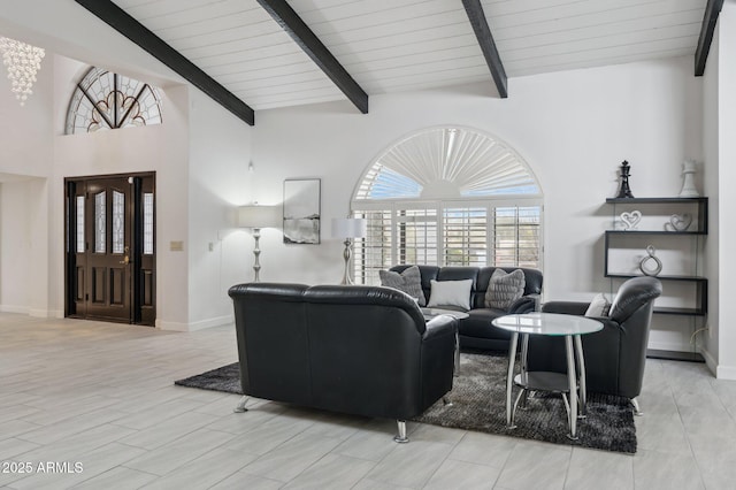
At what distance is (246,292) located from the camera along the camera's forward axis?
132 inches

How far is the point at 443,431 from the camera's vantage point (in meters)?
3.20

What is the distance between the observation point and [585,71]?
5.90 meters

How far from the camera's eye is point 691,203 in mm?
5453

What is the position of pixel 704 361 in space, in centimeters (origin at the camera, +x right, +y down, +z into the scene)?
(328, 114, 522)

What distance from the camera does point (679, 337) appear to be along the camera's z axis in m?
5.55

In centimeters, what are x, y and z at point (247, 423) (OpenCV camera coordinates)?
(-75, 112, 334)

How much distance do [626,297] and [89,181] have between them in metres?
7.20

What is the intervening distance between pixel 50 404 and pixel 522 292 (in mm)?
4256

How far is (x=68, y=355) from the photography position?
5262mm

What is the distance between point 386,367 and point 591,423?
1.36 m

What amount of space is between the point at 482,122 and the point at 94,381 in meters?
4.87

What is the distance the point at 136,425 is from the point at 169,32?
179 inches

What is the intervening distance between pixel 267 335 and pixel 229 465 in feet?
2.77

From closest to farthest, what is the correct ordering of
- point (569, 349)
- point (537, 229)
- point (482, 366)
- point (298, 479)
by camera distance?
1. point (298, 479)
2. point (569, 349)
3. point (482, 366)
4. point (537, 229)

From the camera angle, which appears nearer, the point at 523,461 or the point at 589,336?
the point at 523,461

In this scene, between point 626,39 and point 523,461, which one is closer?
point 523,461

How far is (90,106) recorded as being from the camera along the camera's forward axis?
781 centimetres

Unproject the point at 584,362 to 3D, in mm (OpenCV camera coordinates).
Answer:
(1484, 807, 3660)

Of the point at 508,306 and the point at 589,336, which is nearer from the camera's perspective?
the point at 589,336

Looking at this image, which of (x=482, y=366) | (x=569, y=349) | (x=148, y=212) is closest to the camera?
(x=569, y=349)

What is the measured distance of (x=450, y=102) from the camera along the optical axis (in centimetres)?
657

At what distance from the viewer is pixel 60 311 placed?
25.9 feet
